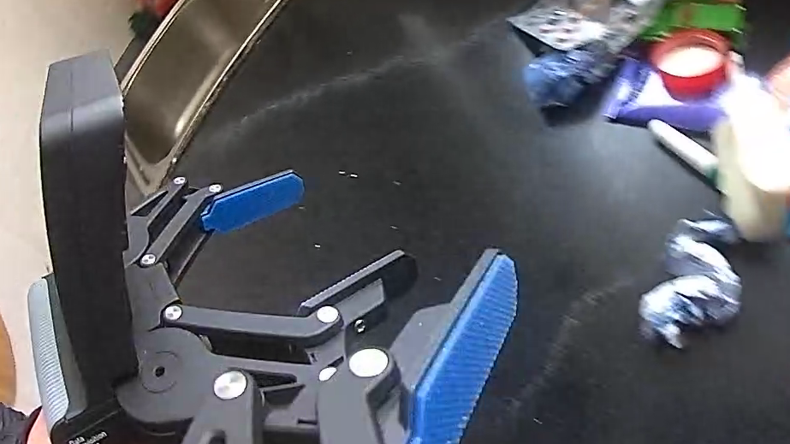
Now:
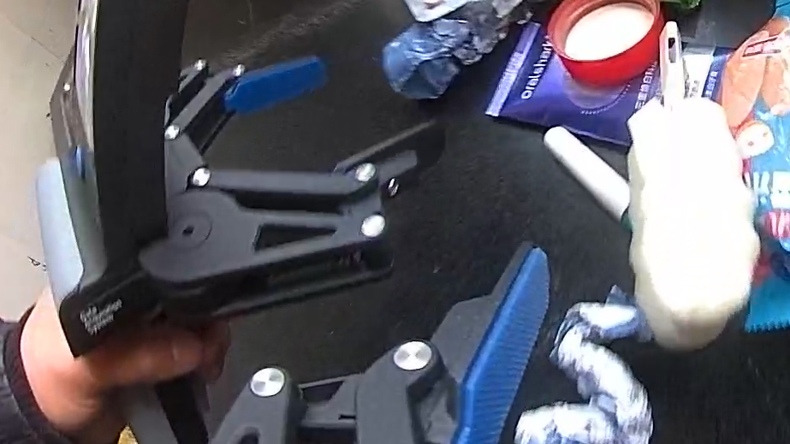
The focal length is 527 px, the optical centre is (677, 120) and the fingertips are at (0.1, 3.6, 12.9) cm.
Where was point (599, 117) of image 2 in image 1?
[687, 116]
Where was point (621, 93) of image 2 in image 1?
[702, 101]
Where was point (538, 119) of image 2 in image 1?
[644, 118]
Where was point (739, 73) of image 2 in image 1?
[779, 82]
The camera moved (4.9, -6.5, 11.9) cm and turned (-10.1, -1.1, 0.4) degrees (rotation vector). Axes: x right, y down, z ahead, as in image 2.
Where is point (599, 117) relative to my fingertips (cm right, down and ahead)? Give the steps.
Same point in image 1: (687, 116)
Lens distortion: small
Corrected for the turn = (687, 116) rotated by (10.1, 1.1, -0.4) degrees = (697, 22)
Shift in x = 697 - 599 = 98 px
Pixels from centre = 697 - 677 = 20 px
Depth = (focal length * move right - pixels from centre * move ahead) / shift = (527 * 4.9 - 20 * 11.9) / 98 = (2582.3 - 238) / 98 = 2344.3 / 98 = 23.9 cm
Right of the camera = (x - centre x) * depth / focal length = (599 - 677) * 23.9 / 527 = -3.5 cm
Down from the camera = (y - centre y) * depth / focal length = (117 - 120) * 23.9 / 527 = -0.1 cm
Offset = (right, down, depth) - fingertips = (-3.5, -0.1, 23.9) - (0.1, 3.6, 12.9) = (-3.6, -3.7, 11.0) cm
Between the fingers? no
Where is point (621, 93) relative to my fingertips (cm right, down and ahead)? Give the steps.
Same point in image 1: (702, 101)
Lens distortion: small
Corrected for the turn = (702, 101) rotated by (10.1, 1.1, -0.4) degrees = (712, 6)
Shift in x = 712 - 621 = 91 px
Pixels from centre = 712 - 677 = 35 px
Depth = (focal length * move right - pixels from centre * move ahead) / shift = (527 * 4.9 - 35 * 11.9) / 91 = (2582.3 - 416.5) / 91 = 2165.8 / 91 = 23.8 cm
Right of the camera = (x - centre x) * depth / focal length = (621 - 677) * 23.8 / 527 = -2.5 cm
Down from the camera = (y - centre y) * depth / focal length = (93 - 120) * 23.8 / 527 = -1.2 cm
Offset = (right, down, depth) - fingertips = (-2.5, -1.2, 23.8) - (0.1, 3.6, 12.9) = (-2.6, -4.8, 10.9) cm
Between the fingers? no
